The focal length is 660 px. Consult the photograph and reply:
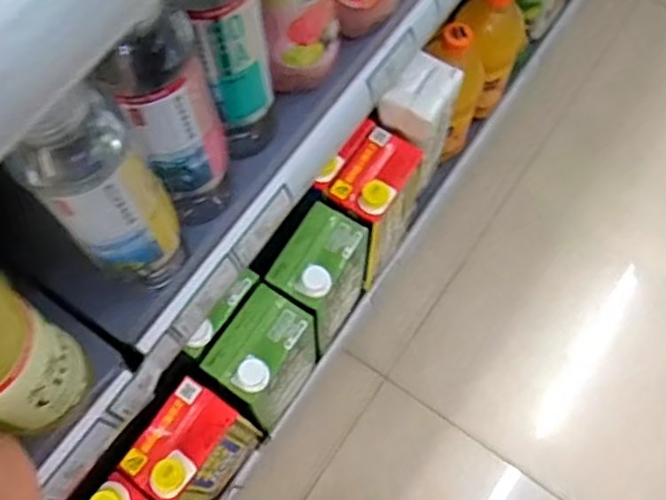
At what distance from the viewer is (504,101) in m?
0.896

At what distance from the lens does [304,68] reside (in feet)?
1.482

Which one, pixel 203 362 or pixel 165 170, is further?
pixel 203 362

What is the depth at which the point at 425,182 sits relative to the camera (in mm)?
765

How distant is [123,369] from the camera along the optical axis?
0.415 m

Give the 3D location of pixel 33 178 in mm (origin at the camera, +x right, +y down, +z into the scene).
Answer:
(-133, -32, 294)

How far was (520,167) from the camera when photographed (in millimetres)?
996

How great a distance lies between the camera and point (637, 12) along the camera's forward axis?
1.104 metres

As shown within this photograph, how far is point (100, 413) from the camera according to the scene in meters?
0.410

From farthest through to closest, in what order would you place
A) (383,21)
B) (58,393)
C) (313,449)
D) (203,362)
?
1. (313,449)
2. (203,362)
3. (383,21)
4. (58,393)

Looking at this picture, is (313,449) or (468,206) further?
(468,206)

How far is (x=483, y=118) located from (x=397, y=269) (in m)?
0.221

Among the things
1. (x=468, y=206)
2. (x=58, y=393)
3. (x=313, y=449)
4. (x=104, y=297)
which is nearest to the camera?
(x=58, y=393)

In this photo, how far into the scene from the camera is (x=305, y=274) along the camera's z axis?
1.910 feet

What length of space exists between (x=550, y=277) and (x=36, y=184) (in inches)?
33.36

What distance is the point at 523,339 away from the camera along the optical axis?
954 millimetres

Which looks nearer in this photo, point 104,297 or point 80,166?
point 80,166

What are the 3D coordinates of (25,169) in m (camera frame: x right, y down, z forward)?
(-0.136, -0.035, 0.292)

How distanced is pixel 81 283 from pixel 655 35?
3.452ft

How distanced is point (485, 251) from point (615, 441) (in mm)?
305

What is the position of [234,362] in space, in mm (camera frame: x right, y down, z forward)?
(-85, 96, 571)

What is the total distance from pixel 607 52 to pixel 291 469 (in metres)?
0.874

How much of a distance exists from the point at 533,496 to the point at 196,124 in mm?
692
